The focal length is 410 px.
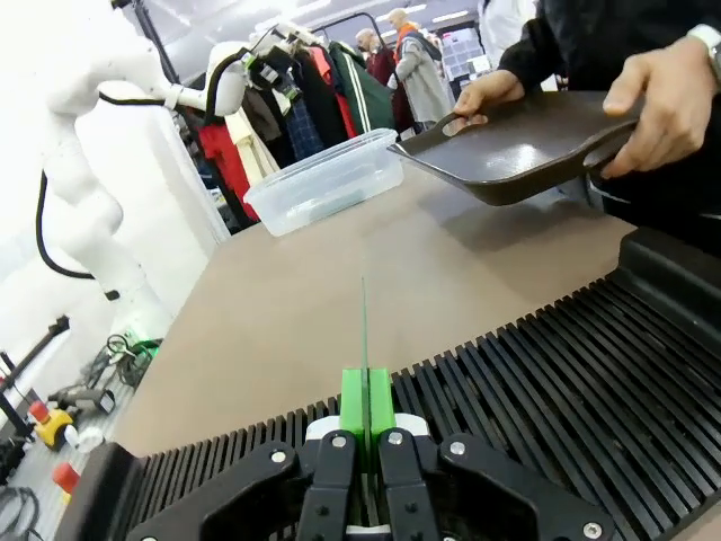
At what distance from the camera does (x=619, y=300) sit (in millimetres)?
241

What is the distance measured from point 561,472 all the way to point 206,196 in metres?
2.373

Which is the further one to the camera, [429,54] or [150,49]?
[429,54]

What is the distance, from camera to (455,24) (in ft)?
23.659

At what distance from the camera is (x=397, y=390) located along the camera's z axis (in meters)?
0.259

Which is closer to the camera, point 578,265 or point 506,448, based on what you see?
point 506,448

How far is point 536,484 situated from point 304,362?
303mm

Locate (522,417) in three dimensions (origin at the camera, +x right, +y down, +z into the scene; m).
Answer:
(0.089, 0.077, 0.206)

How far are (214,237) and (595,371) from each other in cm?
222.7

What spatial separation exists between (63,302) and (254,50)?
1260 millimetres

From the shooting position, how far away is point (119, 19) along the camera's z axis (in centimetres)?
162.6

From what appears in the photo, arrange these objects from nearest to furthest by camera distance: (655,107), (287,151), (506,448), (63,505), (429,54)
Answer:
1. (506,448)
2. (655,107)
3. (63,505)
4. (287,151)
5. (429,54)

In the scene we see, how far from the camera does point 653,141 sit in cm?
25.1

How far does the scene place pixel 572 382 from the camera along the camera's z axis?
0.203m

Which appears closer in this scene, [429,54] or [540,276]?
[540,276]

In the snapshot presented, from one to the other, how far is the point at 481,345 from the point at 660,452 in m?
0.141

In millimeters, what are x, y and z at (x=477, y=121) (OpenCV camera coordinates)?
(194, -266, 634)

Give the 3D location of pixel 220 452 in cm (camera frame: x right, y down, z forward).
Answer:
(-10.1, 12.4, 26.2)

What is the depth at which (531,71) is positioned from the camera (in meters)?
0.589

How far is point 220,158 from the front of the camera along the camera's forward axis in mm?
2013

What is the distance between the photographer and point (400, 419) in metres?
0.132

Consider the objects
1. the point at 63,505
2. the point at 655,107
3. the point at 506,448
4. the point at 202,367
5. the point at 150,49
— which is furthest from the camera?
the point at 150,49

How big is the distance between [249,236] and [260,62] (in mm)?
402
